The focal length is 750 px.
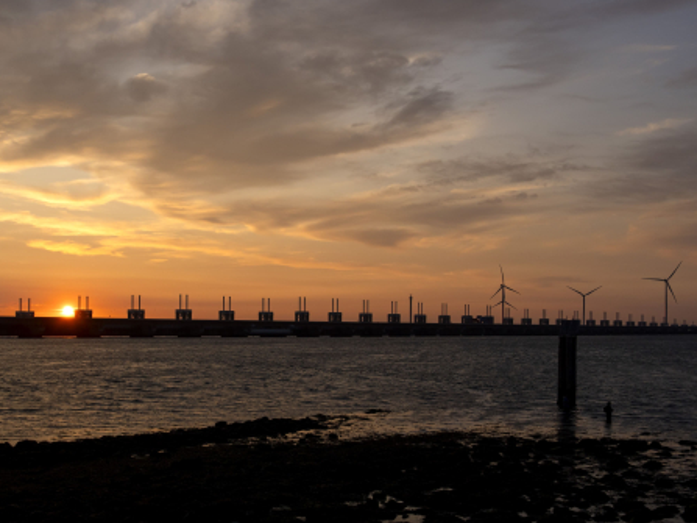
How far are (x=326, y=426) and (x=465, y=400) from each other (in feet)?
65.1

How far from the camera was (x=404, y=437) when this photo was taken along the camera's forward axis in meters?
34.8

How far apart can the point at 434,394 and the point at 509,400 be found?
685cm

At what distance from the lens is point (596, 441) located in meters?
34.5

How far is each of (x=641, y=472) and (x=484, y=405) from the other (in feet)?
85.9

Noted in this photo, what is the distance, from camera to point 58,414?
44262mm

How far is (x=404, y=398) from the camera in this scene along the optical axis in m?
57.6

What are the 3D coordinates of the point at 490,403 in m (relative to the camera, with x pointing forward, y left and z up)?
(54.94, -10.12, -10.23)

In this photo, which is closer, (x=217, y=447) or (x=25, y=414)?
(x=217, y=447)

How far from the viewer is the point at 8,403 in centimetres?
5005

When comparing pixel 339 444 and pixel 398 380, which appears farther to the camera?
pixel 398 380

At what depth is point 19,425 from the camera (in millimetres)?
39146

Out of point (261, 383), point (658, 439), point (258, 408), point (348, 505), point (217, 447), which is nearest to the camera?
point (348, 505)

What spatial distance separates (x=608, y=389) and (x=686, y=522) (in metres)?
52.0

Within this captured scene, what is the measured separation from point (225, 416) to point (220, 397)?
38.8ft

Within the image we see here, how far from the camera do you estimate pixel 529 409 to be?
50.8m

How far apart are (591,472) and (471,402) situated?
28.5 m

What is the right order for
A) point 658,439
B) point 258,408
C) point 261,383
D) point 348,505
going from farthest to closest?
1. point 261,383
2. point 258,408
3. point 658,439
4. point 348,505

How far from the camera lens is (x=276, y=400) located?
182 ft

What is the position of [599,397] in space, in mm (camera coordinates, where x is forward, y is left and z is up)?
(61639, -19930, -10856)

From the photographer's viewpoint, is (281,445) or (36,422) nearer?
(281,445)

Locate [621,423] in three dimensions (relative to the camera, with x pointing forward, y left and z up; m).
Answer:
(44.50, -15.61, -9.35)

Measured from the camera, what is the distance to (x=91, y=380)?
73.1 meters
